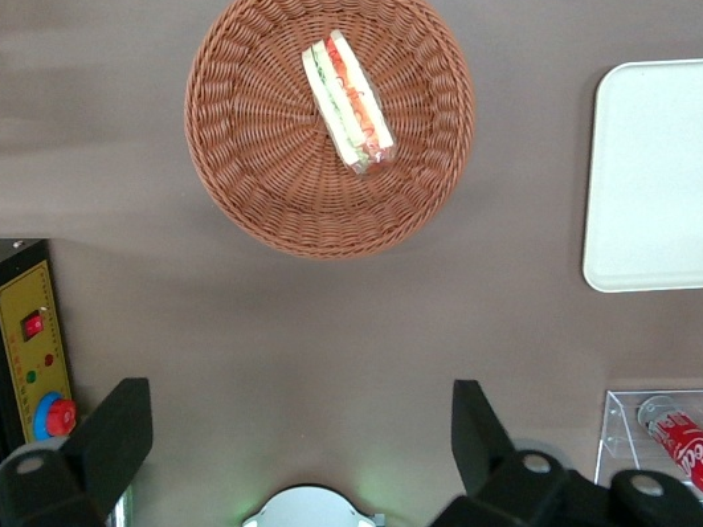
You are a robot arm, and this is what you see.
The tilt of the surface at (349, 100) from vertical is 48°.
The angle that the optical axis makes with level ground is 70°.
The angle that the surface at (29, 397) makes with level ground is 88°.
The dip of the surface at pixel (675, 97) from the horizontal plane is 0°.
